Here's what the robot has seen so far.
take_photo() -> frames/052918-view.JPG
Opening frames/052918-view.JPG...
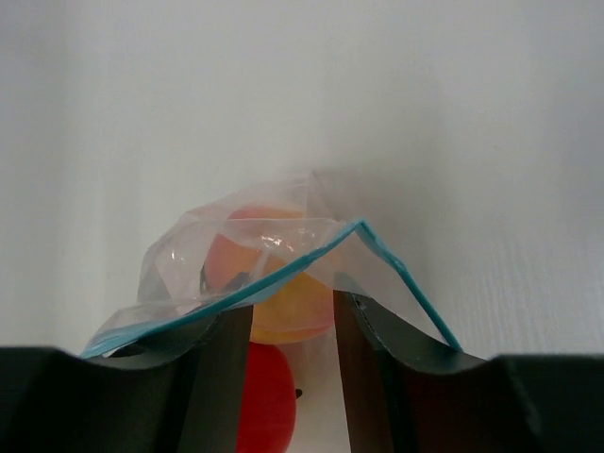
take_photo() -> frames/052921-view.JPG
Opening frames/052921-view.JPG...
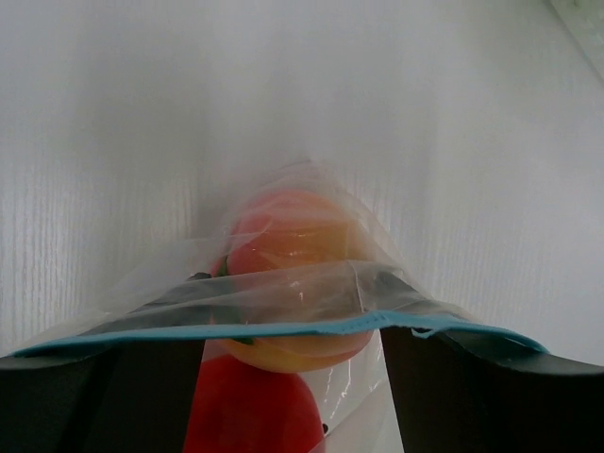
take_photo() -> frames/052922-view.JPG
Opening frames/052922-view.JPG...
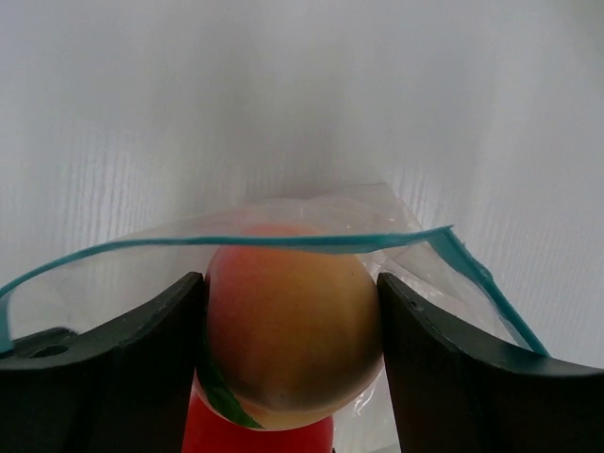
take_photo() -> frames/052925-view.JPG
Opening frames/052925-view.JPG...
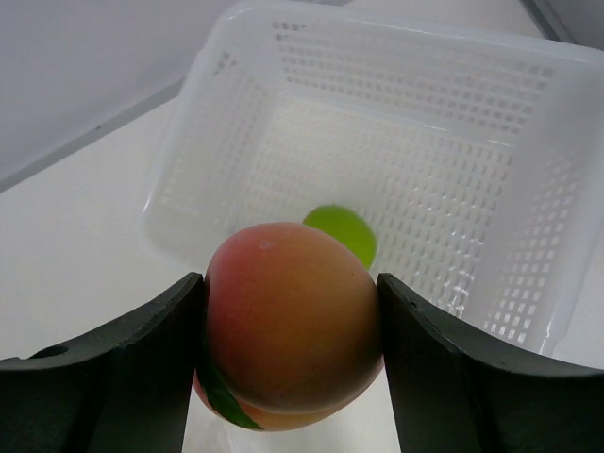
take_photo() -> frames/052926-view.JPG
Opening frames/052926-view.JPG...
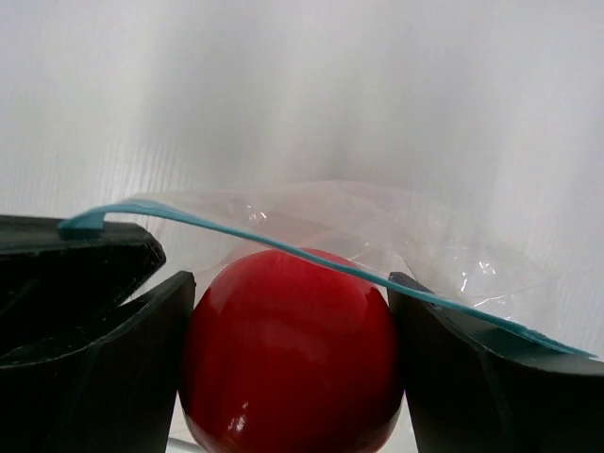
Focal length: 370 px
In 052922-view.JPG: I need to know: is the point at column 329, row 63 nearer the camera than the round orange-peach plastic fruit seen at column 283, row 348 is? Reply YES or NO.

NO.

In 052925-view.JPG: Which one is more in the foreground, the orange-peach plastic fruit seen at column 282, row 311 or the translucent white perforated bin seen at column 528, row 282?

The orange-peach plastic fruit.

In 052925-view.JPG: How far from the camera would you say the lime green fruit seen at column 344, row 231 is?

Approx. 317 mm.

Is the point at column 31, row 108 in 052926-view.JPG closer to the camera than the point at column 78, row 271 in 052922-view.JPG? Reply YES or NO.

NO.

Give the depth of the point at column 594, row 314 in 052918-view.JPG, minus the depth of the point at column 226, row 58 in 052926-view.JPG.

-80 mm.

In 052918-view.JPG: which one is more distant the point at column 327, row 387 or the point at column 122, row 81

The point at column 122, row 81.

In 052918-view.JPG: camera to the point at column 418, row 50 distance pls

Approx. 215 mm.

